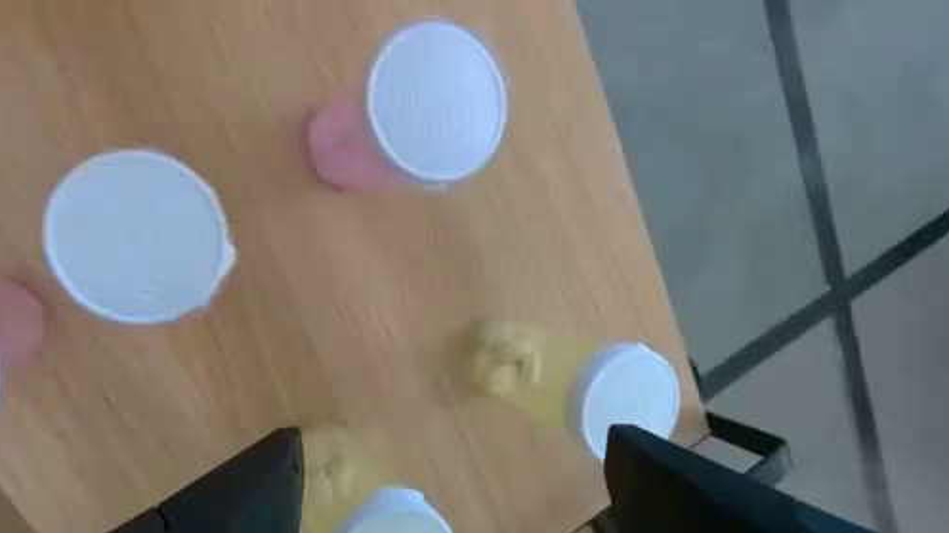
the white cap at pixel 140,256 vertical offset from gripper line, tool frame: 3.6 centimetres up
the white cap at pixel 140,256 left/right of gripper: left
